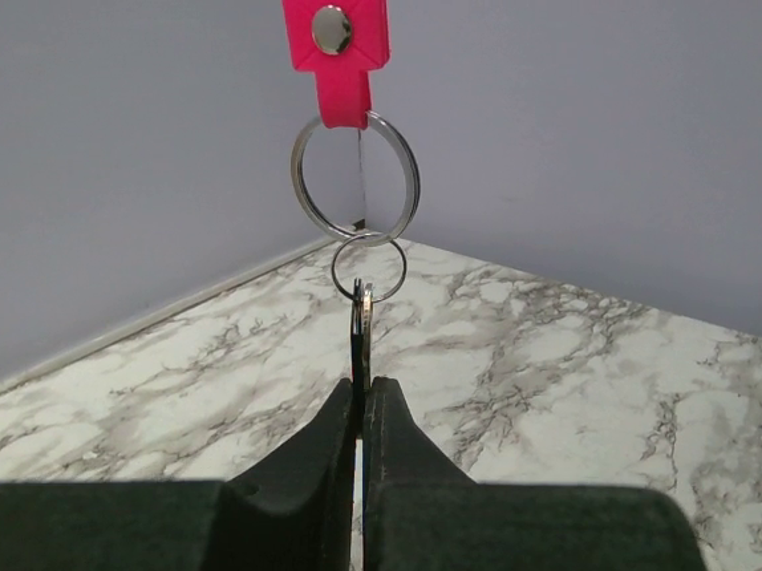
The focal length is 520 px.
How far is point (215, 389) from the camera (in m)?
0.483
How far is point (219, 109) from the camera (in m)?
0.617
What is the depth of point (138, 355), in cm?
53.8
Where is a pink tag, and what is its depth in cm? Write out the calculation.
Pixel: (340, 60)
Opposite edges: (292, 64), (384, 64)
Size in the image = 384 - 292 = 92 px
Physical size ~ 1.6 cm
Depth = focal length * physical size / size in the image = 520 * 1.6 / 92 = 9.0 cm
